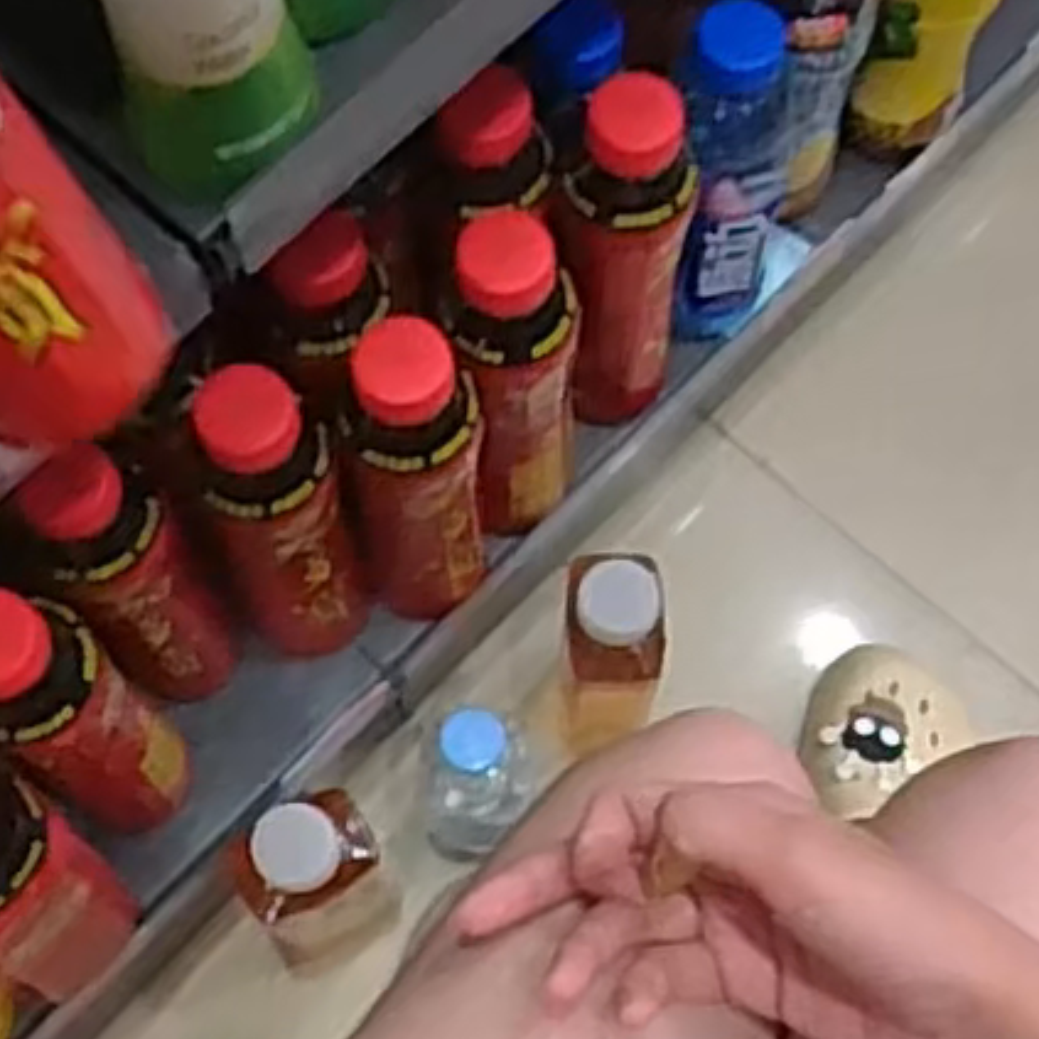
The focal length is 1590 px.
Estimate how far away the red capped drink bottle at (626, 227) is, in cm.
74.8
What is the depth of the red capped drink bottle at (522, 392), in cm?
73.3
